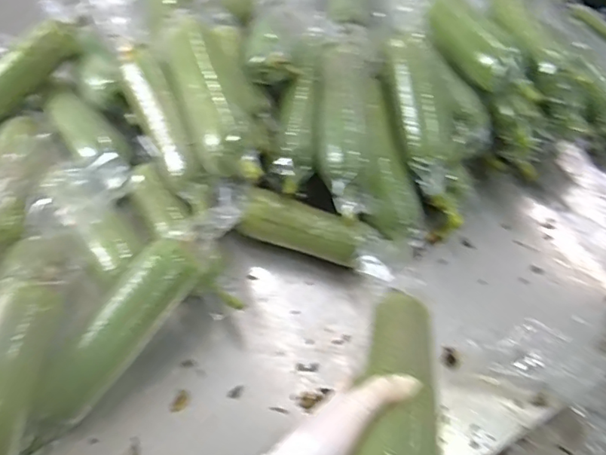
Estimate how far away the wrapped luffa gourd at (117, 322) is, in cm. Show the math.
Edges: (189, 243), (41, 427)
True size ~ 23.2 cm
Size in the image = sqrt((189 - 41)**2 + (427 - 243)**2) = 236 px
Focal length ~ 530 px
Depth = focal length * true size / size in the image = 530 * 23.2 / 236 = 52.1 cm
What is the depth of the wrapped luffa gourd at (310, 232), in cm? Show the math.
Edges: (245, 207), (360, 246)
True size ~ 14.8 cm
Size in the image = sqrt((360 - 245)**2 + (246 - 207)**2) = 121 px
Depth = focal length * true size / size in the image = 530 * 14.8 / 121 = 64.8 cm
